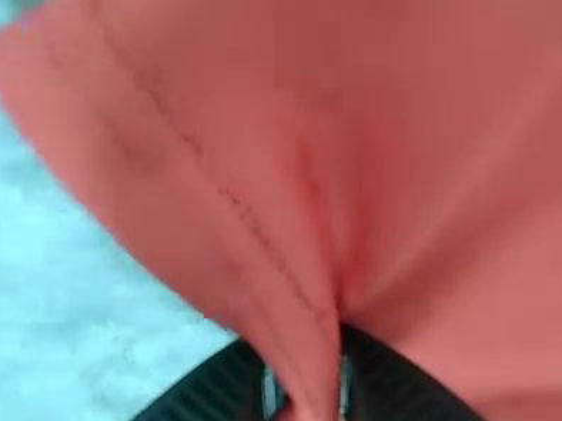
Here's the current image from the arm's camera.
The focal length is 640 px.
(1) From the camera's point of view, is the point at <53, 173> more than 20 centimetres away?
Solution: No
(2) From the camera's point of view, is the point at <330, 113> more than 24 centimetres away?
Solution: No
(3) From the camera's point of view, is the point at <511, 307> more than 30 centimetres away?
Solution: No
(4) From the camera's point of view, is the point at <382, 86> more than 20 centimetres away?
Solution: No
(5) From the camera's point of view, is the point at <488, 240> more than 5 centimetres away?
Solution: Yes
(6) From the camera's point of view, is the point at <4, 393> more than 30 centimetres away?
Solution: No
